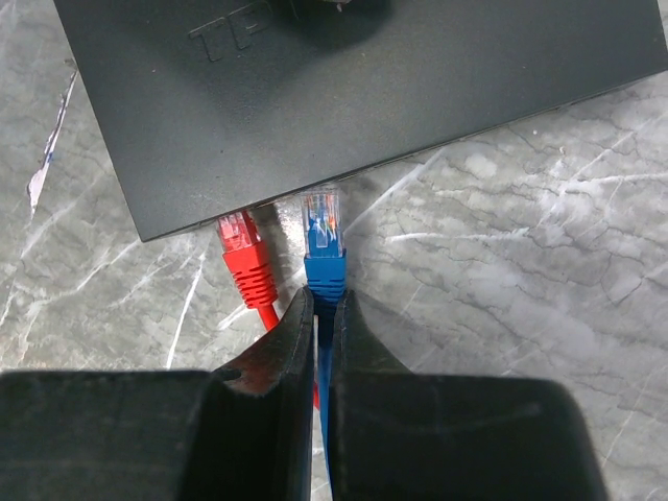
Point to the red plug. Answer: (242, 245)
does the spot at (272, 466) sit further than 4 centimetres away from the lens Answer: Yes.
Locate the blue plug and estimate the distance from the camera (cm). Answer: (324, 235), 13.2 centimetres
